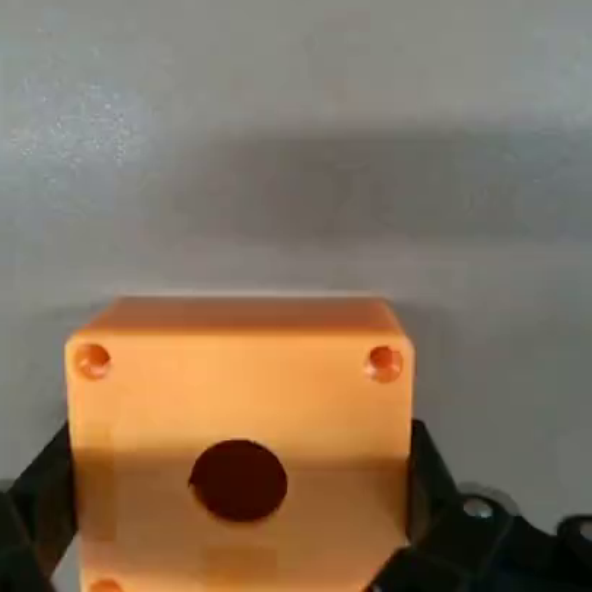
The orange box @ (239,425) has a depth from the camera of 122 millimetres.
